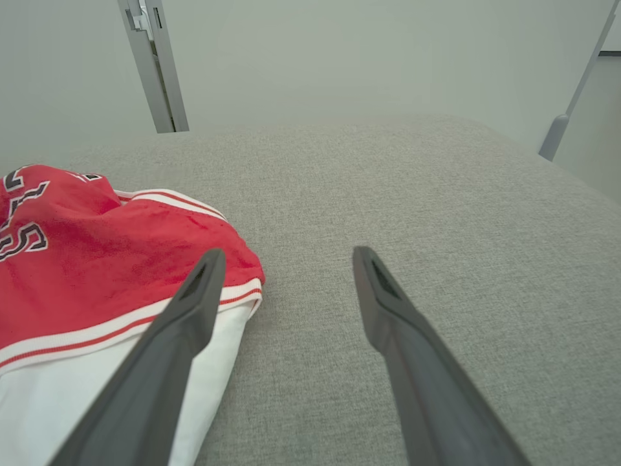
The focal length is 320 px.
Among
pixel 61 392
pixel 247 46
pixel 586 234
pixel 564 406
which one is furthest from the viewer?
pixel 247 46

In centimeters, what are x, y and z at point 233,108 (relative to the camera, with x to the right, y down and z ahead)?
(-17.6, -28.6, 71.8)

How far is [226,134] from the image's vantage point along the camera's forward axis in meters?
0.419

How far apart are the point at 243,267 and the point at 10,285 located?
139 millimetres

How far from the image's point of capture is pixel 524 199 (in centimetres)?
31.1

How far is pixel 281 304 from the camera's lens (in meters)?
0.205

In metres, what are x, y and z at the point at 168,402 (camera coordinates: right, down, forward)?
(-0.030, 0.035, 0.064)

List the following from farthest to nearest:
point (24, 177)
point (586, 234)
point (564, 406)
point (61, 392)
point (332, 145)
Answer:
point (332, 145) > point (586, 234) > point (24, 177) > point (564, 406) > point (61, 392)

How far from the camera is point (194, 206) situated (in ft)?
0.712

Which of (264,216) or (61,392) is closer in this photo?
(61,392)

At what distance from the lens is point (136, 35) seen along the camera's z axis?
0.596 meters

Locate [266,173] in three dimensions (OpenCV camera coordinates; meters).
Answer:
(-0.046, -0.061, 0.325)

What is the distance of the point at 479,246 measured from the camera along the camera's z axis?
0.842 feet

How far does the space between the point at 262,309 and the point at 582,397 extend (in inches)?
7.06

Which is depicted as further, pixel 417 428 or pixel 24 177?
pixel 24 177

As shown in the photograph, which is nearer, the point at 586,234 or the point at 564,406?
the point at 564,406

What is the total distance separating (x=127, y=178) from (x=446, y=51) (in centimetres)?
72.2

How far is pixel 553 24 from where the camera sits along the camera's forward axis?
2.357 feet

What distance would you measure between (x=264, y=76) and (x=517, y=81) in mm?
595

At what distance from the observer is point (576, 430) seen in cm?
16.5

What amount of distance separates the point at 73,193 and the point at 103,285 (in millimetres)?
75

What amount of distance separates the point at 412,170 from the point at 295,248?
16.9cm

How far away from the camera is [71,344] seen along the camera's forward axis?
154mm
